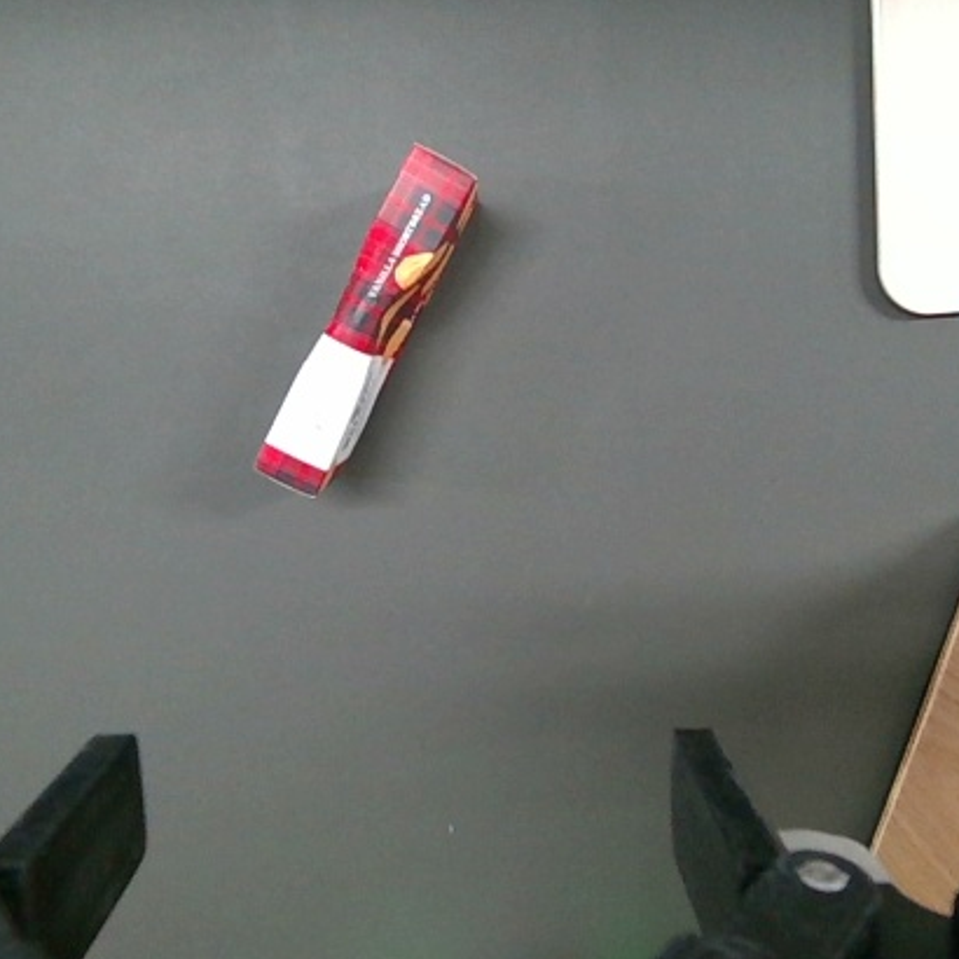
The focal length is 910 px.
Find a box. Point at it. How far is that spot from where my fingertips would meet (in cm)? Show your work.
Where the fingertips would meet: at (400, 737), depth ~ 16.3 cm
Box: at (431, 199), depth ~ 50.8 cm
Forward = object depth - fingertip depth = 50.8 - 16.3 = 34.5 cm
Right of the fingertips ~ -0.8 cm
Down from the fingertips ~ -19.1 cm
Straight-line distance = sqrt(forward**2 + right**2 + down**2) = sqrt(34.5**2 + (-0.8)**2 + (-19.1)**2) = 39.4 cm
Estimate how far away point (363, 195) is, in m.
0.604
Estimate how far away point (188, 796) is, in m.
0.641
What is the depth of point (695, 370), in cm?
62.0
